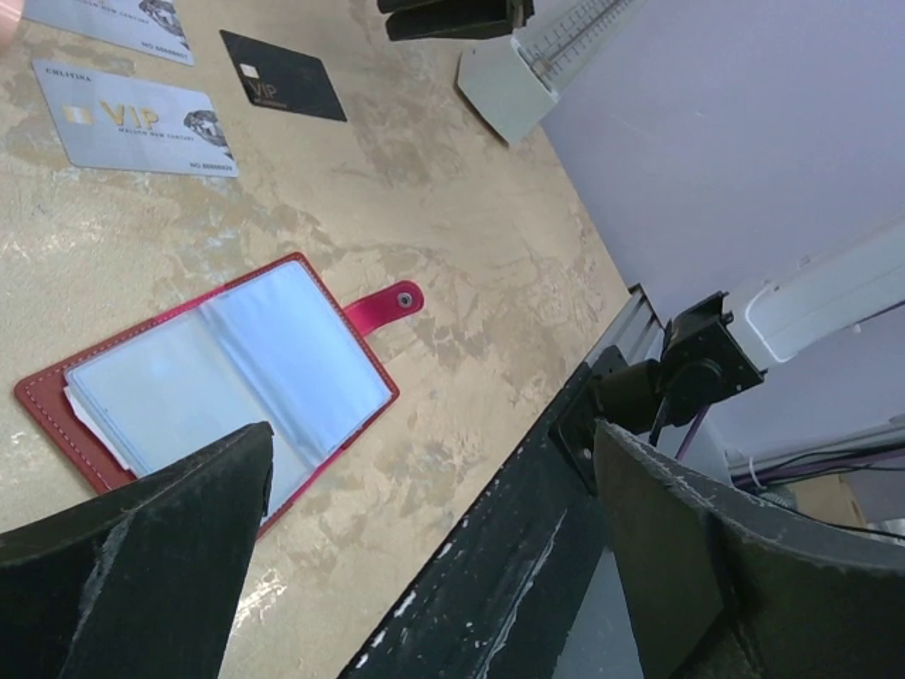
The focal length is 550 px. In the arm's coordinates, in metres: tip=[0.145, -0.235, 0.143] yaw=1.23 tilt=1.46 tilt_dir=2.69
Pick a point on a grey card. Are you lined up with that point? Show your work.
Grey card: pixel (118, 123)
Where the gripper would land if it went straight down: (206, 527)
Error right in the picture ≈ -0.090 m
Error up in the picture ≈ 0.173 m
Picture right, in the arm's axes = (cos(yaw), sin(yaw)) = (cos(1.23), sin(1.23)) = (0.334, 0.942)
Picture up, in the arm's axes = (-sin(yaw), cos(yaw)) = (-0.942, 0.334)
Move = error right × picture right + error up × picture up = -0.090 × (0.334, 0.942) + 0.173 × (-0.942, 0.334) = (-0.193, -0.027) m
New position = tip + move = (0.145, -0.235) + (-0.193, -0.027) = (-0.048, -0.262) m
Distance to move = √((-0.193)² + (-0.027)²) = 0.195 m
Lined up (within 0.02 m)? 0.195 ≥ 0.02, so no
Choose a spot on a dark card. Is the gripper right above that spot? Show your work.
Dark card: pixel (280, 78)
Where the gripper would land if it went straight down: (206, 527)
Error right in the picture ≈ -0.024 m (measured in the arm's xy plane; from this camera angle, the point appears right of the landing spot)
Error up in the picture ≈ 0.287 m
Picture right, in the arm's axes = (cos(yaw), sin(yaw)) = (cos(1.23), sin(1.23)) = (0.334, 0.942)
Picture up, in the arm's axes = (-sin(yaw), cos(yaw)) = (-0.942, 0.334)
Move = error right × picture right + error up × picture up = -0.024 × (0.334, 0.942) + 0.287 × (-0.942, 0.334) = (-0.278, 0.073) m
New position = tip + move = (0.145, -0.235) + (-0.278, 0.073) = (-0.133, -0.162) m
Distance to move = √((-0.278)² + 0.073²) = 0.287 m
Lined up (within 0.02 m)? 0.287 ≥ 0.02, so no
